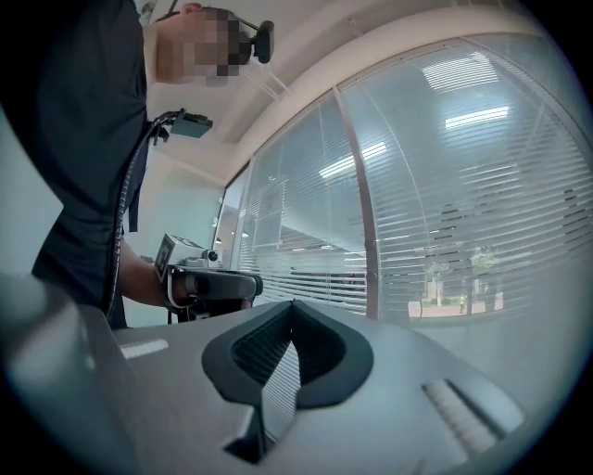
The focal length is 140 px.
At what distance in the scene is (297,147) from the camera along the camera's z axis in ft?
2.841

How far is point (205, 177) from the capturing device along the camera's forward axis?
6.214ft

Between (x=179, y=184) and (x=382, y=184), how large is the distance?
7.834 feet

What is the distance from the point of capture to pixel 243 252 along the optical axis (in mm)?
1024

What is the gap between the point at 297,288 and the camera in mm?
595

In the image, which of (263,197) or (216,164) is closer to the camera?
(263,197)

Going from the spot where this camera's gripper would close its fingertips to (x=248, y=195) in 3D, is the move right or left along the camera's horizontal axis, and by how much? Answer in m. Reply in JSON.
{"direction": "left", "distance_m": 0.435}

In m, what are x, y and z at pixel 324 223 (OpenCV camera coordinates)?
(0.117, -0.049, 0.579)

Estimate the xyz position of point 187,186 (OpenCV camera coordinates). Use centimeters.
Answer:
(-160.9, -71.9, 169.6)

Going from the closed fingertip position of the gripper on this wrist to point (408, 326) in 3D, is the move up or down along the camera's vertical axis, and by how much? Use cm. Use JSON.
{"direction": "down", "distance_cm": 18.5}

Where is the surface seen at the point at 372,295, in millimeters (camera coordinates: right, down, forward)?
(216, 173, 351)

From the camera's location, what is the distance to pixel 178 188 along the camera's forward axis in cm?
159.7

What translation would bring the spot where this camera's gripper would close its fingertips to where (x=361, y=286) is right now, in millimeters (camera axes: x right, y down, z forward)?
(211, 108, 295)

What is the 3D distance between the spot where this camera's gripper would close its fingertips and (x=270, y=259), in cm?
69.6

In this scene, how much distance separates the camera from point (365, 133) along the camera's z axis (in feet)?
1.663

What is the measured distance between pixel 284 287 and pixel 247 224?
2.116 feet

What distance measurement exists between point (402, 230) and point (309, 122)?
95.6 cm

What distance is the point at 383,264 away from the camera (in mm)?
365

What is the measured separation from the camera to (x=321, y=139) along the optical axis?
718mm

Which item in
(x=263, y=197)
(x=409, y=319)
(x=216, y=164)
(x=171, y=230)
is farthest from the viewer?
(x=216, y=164)

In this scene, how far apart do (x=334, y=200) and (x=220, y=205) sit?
78.36 inches

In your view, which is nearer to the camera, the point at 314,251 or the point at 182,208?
the point at 314,251

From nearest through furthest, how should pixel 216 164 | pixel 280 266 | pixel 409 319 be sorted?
pixel 409 319
pixel 280 266
pixel 216 164

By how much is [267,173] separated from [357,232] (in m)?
0.923

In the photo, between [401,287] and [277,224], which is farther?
[277,224]

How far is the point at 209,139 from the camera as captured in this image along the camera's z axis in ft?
6.819

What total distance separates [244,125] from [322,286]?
2912mm
